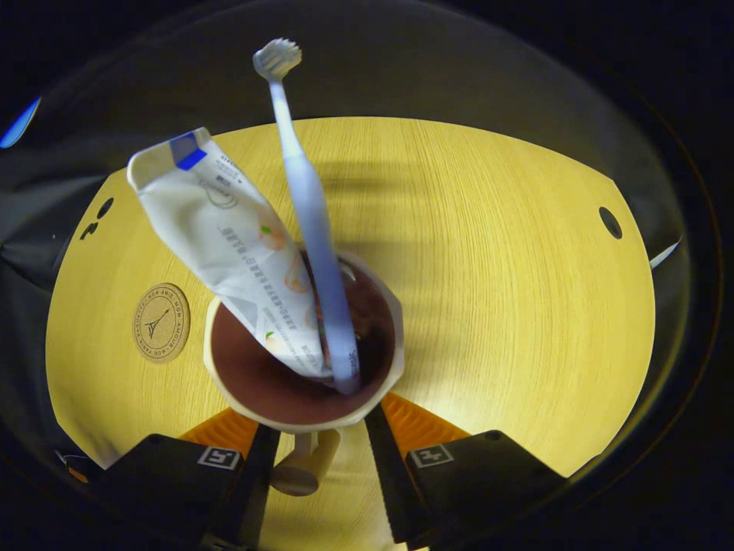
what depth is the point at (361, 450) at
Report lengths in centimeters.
14.1 cm
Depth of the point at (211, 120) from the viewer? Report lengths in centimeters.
23.7 cm
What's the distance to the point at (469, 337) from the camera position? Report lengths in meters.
0.170 m
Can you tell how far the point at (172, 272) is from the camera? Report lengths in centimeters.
19.6 cm
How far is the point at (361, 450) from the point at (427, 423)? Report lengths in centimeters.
8.8 cm
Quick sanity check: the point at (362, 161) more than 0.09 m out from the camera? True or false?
true
